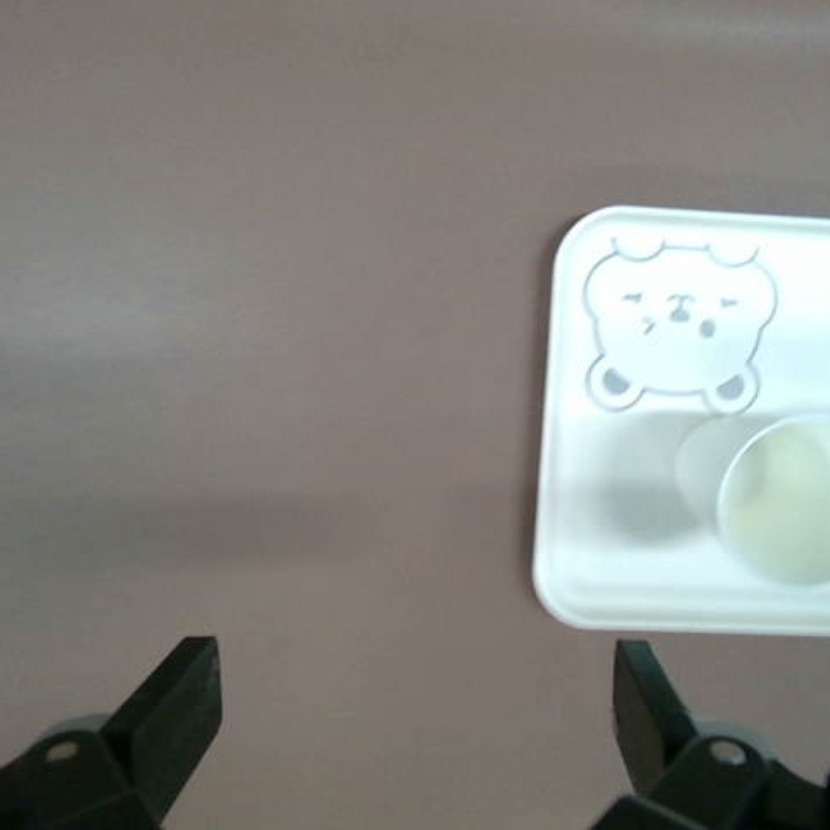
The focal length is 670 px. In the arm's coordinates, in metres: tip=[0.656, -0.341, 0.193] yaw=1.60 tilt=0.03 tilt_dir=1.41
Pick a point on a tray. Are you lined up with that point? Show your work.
Tray: at (642, 555)
Spot straight below the gripper: (428, 503)
Error right in the picture ≈ 0.117 m
Error up in the picture ≈ -0.033 m
Picture right, in the arm's axes = (cos(yaw), sin(yaw)) = (cos(1.60), sin(1.60)) = (-0.029, 1.000)
Picture up, in the arm's axes = (-sin(yaw), cos(yaw)) = (-1.000, -0.029)
Move = error right × picture right + error up × picture up = 0.117 × (-0.029, 1.000) + (-0.033) × (-1.000, -0.029) = (0.030, 0.118) m
Target = tip + move = (0.656, -0.341) + (0.030, 0.118) = (0.686, -0.223) m
Length of the move = √(0.030² + 0.118²) = 0.122 m
Lined up (within 0.02 m)? 0.122 ≥ 0.02, so no
